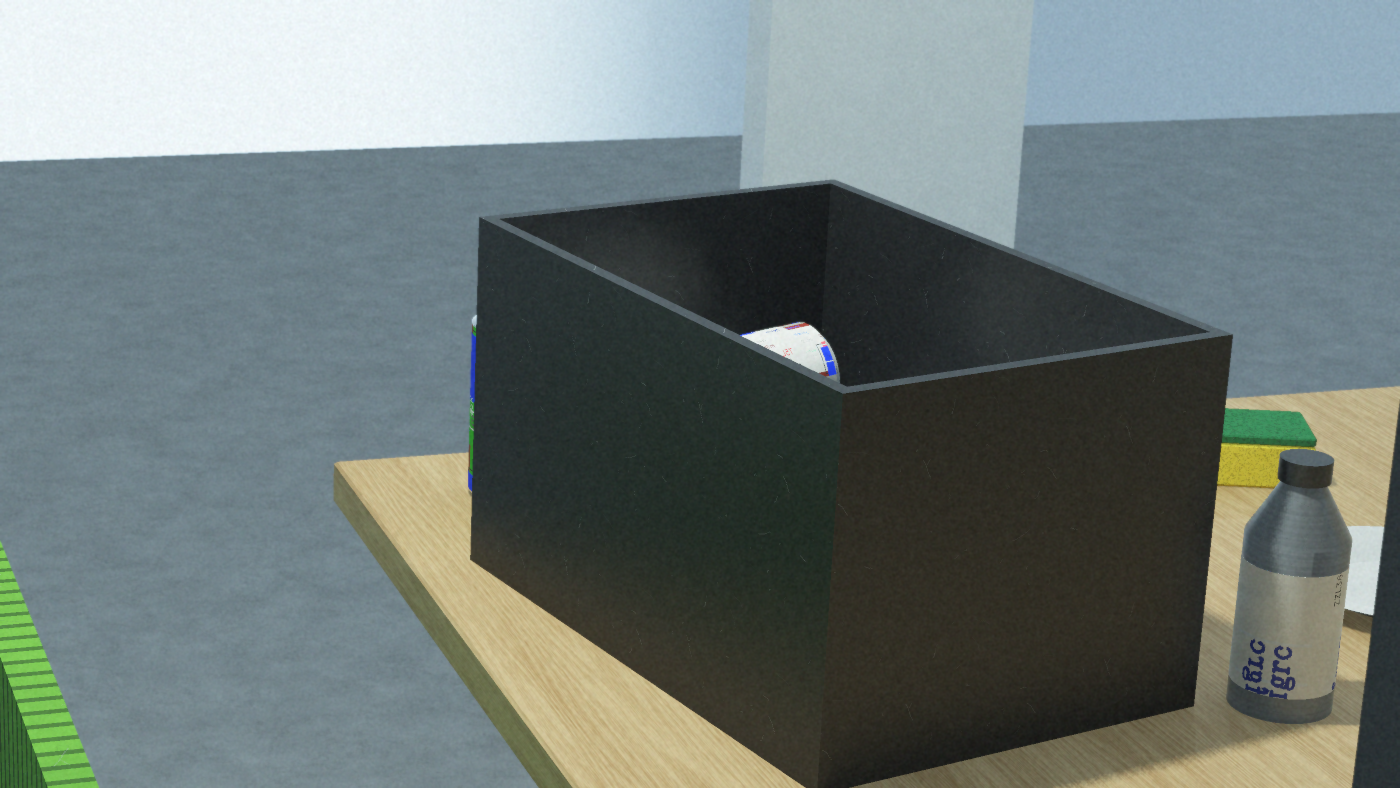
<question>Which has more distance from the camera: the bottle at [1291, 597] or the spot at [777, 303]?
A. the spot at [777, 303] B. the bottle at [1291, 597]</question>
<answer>A.</answer>
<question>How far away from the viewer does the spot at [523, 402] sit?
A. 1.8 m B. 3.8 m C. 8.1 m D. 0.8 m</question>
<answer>A.</answer>
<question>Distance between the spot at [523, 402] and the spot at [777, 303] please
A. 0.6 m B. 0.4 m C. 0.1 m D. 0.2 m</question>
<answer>D.</answer>
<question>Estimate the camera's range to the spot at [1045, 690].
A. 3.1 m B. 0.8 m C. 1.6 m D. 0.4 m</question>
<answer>C.</answer>
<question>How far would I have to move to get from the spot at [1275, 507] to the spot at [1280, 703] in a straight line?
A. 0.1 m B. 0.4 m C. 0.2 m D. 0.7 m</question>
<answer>A.</answer>
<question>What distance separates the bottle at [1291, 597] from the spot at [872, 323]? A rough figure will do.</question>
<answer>0.4 m</answer>
